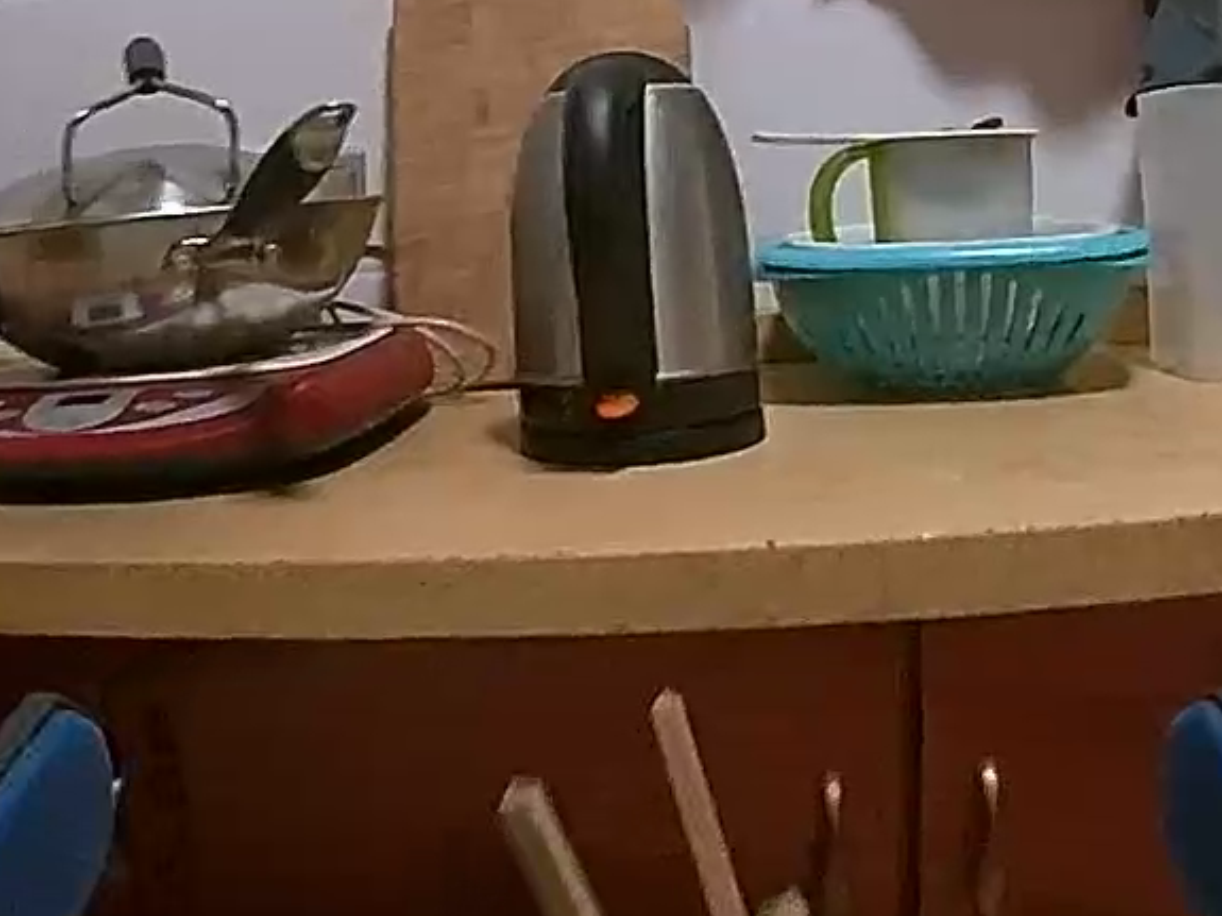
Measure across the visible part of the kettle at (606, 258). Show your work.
Physical size ≈ 13.8 cm
Edges: (513, 264), (748, 250)
Apparent size = √((748 - 513)² + (264 - 250)²) = 235 px
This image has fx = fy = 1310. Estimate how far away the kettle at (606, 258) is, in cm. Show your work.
Depth = focal length × physical size / apparent size = 1310 × 13.8 / 235 = 76.9 cm
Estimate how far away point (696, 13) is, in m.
1.104
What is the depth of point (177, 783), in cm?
60.4
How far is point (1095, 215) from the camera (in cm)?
109.9
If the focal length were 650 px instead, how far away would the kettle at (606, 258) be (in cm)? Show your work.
Depth = focal length × physical size / apparent size = 650 × 13.8 / 235 = 38.2 cm
